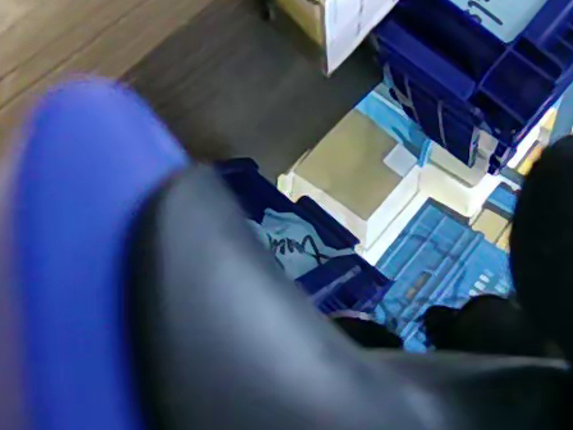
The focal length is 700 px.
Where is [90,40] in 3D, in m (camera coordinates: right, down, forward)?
(-0.078, -0.068, 0.284)

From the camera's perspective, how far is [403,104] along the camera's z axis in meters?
0.575

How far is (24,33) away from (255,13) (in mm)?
164

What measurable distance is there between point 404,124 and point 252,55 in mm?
316

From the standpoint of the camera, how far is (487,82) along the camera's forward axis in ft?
1.404

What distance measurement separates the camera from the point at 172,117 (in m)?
0.387

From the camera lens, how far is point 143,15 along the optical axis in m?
0.302

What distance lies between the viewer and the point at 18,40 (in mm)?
250

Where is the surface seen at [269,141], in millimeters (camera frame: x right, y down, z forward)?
(-14, -58, 568)

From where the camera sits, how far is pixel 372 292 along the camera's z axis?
42.9cm

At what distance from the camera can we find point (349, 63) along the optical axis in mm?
594

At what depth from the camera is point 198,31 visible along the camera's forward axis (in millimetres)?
351

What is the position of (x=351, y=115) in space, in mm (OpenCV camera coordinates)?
(64, -97, 708)

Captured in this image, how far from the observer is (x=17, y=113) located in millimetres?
276
